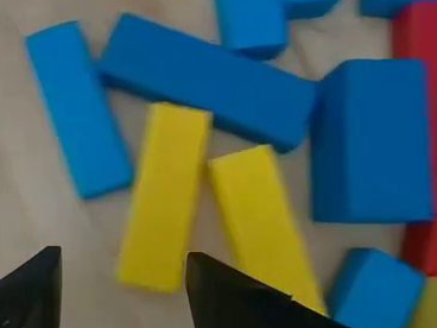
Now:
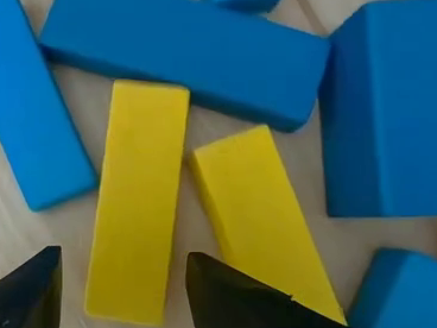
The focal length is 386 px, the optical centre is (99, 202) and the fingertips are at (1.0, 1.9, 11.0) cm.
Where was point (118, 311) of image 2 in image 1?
[144, 278]
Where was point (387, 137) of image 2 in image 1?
[358, 160]
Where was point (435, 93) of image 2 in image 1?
[394, 130]
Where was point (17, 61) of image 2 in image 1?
[80, 81]
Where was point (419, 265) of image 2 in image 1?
[380, 262]
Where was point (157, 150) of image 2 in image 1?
[181, 159]
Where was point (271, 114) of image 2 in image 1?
[271, 137]
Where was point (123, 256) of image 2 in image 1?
[153, 237]
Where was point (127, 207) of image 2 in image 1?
[158, 200]
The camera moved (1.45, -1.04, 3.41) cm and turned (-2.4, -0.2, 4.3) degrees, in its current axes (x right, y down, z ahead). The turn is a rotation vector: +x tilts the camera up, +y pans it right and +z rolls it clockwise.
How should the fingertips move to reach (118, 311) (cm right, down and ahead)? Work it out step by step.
In image 1: (144, 278)
Lens distortion: small
Corrected for the turn = (144, 278) rotated by (2.4, 0.2, -4.3) degrees = (150, 258)
Disparity in y = 258 - 311 = -53 px
Pixels from centre = 258 - 202 = 56 px
Depth = (focal length * move down - pixels from centre * move ahead) / disparity = (386 * (-1.04) - 56 * 3.41) / (-53) = (-401.44 - 190.96) / (-53) = -592.4 / (-53) = 11.2 cm
Right of the camera = (x - centre x) * depth / focal length = (118 - 99) * 11.2 / 386 = 0.6 cm
Down from the camera = (y - centre y) * depth / focal length = (311 - 202) * 11.2 / 386 = 3.2 cm
Offset = (right, down, depth) - fingertips = (0.6, 3.2, 11.2) - (1.0, 1.9, 11.0) = (-0.4, 1.3, 0.2) cm
Would closing now pinch that exact spot? maybe
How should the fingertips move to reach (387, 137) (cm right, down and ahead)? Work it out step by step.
In image 1: (358, 160)
Lens distortion: small
Corrected for the turn = (358, 160) rotated by (2.4, 0.2, -4.3) degrees = (357, 124)
Disparity in x = 357 - 387 = -30 px
Pixels from centre = 357 - 99 = 258 px
Depth = (focal length * move right - pixels from centre * move ahead) / disparity = (386 * 1.45 - 258 * 3.41) / (-30) = (559.7 - 879.78) / (-30) = -320.08 / (-30) = 10.7 cm
Right of the camera = (x - centre x) * depth / focal length = (387 - 99) * 10.7 / 386 = 8.0 cm
Down from the camera = (y - centre y) * depth / focal length = (137 - 202) * 10.7 / 386 = -1.8 cm
Offset = (right, down, depth) - fingertips = (8.0, -1.8, 10.7) - (1.0, 1.9, 11.0) = (7.0, -3.7, -0.3) cm
Would closing now pinch that exact spot? no
